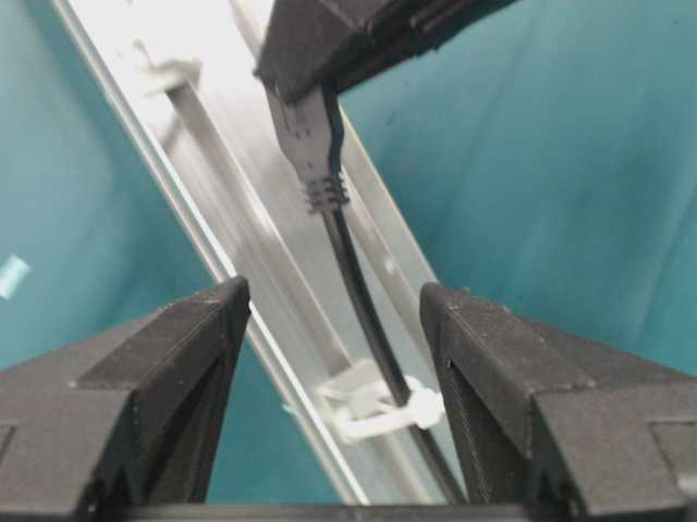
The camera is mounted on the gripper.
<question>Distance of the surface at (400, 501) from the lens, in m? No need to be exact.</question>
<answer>Maybe 0.23 metres.</answer>
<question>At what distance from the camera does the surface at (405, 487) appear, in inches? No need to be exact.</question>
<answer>Its depth is about 9 inches.</answer>
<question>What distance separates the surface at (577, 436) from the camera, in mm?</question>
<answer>Depth: 76 millimetres.</answer>
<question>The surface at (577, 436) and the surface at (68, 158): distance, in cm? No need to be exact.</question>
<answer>It comes to 19 centimetres.</answer>
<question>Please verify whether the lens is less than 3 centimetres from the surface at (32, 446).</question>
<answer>No</answer>
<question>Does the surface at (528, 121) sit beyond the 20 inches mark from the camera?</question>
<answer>No</answer>
